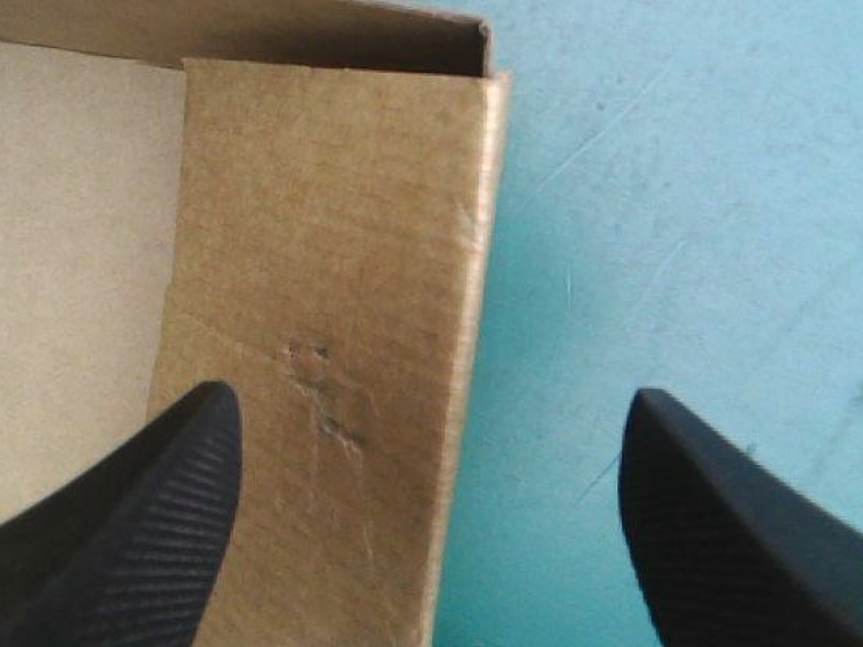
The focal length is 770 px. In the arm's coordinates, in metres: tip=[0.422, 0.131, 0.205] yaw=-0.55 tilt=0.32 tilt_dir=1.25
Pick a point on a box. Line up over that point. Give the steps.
Box: pixel (111, 226)
Where the gripper would land: (454, 322)
Error right in the image ≈ -0.109 m
Error up in the image ≈ 0.027 m
Image right, in the arm's axes = (cos(yaw), sin(yaw)) = (cos(-0.55), sin(-0.55)) = (0.853, -0.523)
Image up, in the arm's axes = (-sin(yaw), cos(yaw)) = (0.523, 0.853)
Move = error right · image right + error up · image up = -0.109 · (0.853, -0.523) + 0.027 · (0.523, 0.853) = (-0.079, 0.080) m
New position = tip + move = (0.422, 0.131) + (-0.079, 0.080) = (0.343, 0.211) m
Distance to move = √((-0.079)² + 0.080²) = 0.112 m
Lined up before moving (within 0.02 m)? 0.112 ≥ 0.02, so no
